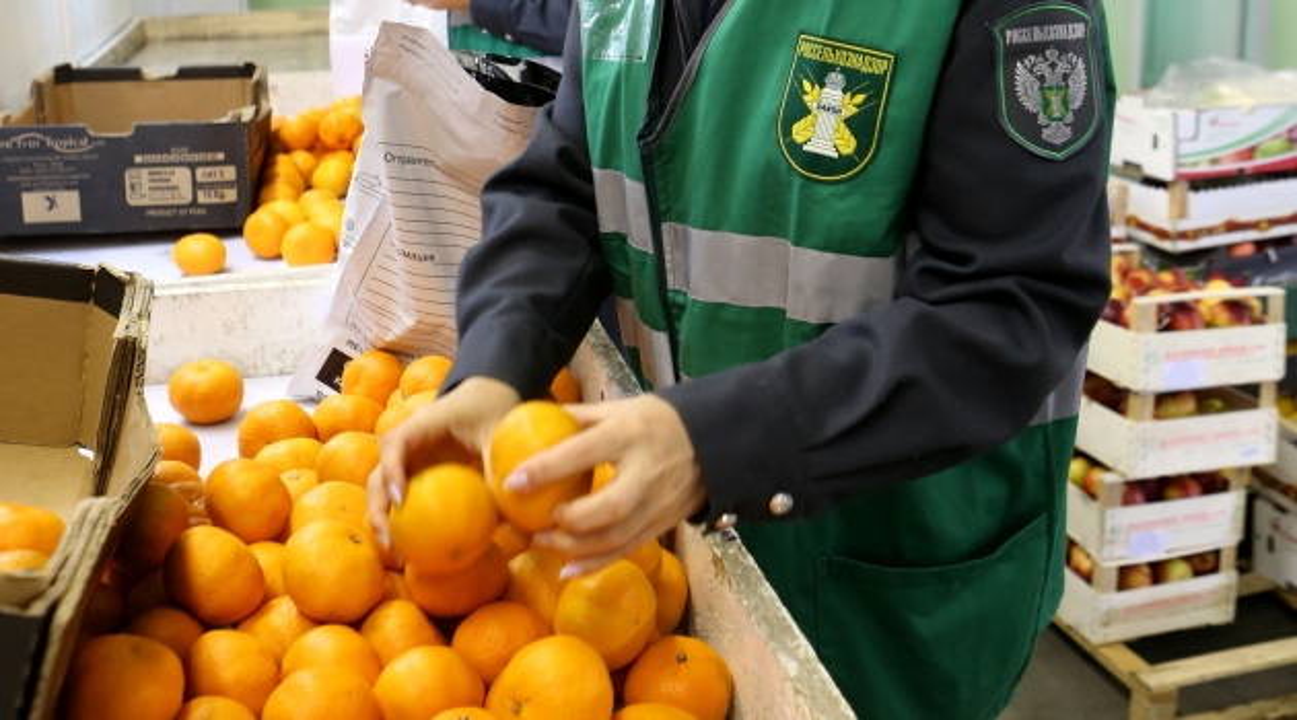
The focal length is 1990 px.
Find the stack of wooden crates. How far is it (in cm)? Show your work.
Pixel: (1166, 459)
Edges: (1120, 640), (1219, 291)
Apparent size = sqrt((1219 - 1120)^2 + (640 - 291)^2) = 363 px
Real size: about 69.0 cm
Depth = focal length * real size / apparent size = 1990 * 69.0 / 363 = 378.3 cm
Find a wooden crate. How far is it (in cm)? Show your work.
Pixel: (1180, 435)
Edges: (1077, 441), (1277, 430)
Apparent size = sqrt((1277 - 1077)^2 + (441 - 430)^2) = 200 px
Real size: about 37.7 cm
Depth = focal length * real size / apparent size = 1990 * 37.7 / 200 = 375.1 cm
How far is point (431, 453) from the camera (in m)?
1.954
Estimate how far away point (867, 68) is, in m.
2.063
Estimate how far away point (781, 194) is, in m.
2.137
